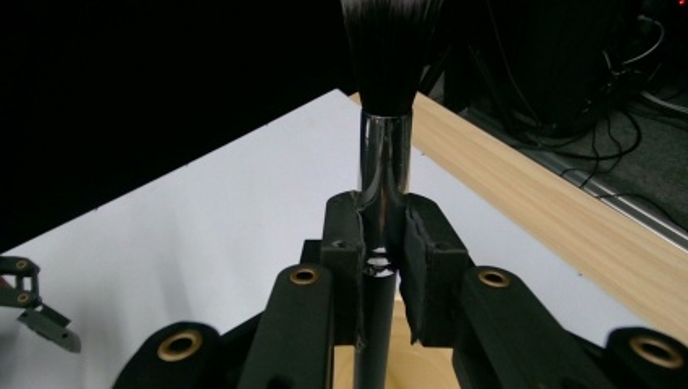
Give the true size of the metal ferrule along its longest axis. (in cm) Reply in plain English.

End to end, the metal ferrule spans about 4.0 centimetres.

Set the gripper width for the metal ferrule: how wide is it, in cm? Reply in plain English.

To grasp the metal ferrule, the gripper must open about 1.1 centimetres.

